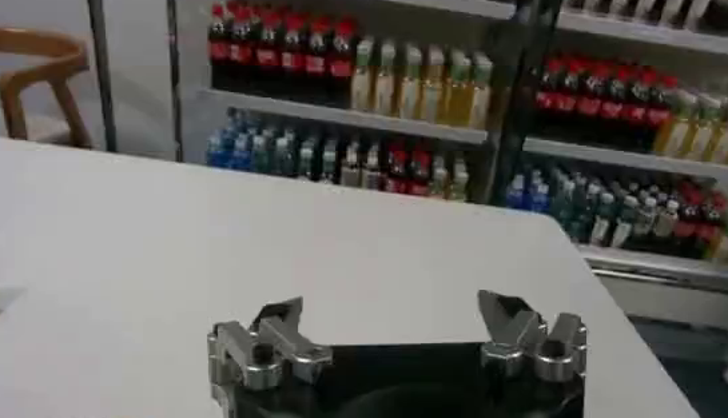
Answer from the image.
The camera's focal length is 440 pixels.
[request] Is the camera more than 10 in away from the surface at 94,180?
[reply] yep
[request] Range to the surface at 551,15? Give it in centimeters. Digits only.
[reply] 110.2
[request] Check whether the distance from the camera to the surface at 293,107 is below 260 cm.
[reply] yep
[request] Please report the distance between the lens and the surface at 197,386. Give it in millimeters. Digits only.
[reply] 323
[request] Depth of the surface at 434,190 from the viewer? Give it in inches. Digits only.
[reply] 55.9
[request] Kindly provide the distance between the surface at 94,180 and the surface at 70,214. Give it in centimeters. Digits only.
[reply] 9.1
